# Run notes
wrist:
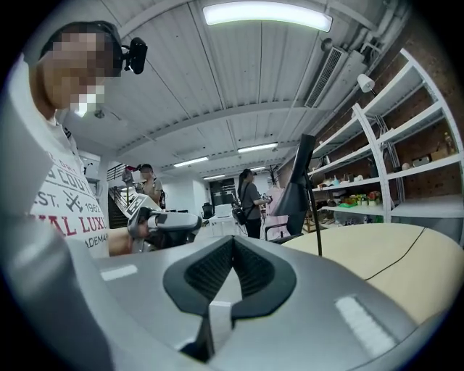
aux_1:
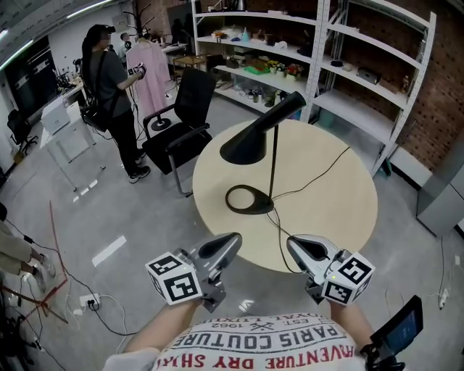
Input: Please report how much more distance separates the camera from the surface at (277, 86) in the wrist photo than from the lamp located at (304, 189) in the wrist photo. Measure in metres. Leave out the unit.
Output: 1.2
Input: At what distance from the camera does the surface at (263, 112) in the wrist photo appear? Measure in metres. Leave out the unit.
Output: 1.9
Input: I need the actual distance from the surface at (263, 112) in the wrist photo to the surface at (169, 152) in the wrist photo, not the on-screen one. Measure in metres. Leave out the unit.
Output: 3.0
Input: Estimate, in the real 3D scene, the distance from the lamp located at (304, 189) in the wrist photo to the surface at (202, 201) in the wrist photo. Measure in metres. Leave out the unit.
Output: 5.2
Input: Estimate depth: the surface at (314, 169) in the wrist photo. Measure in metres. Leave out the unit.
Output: 2.3
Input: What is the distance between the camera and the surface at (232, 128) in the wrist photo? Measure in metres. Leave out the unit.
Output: 2.7
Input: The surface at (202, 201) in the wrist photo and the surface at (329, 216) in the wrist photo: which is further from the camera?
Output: surface at (202, 201) in the wrist photo
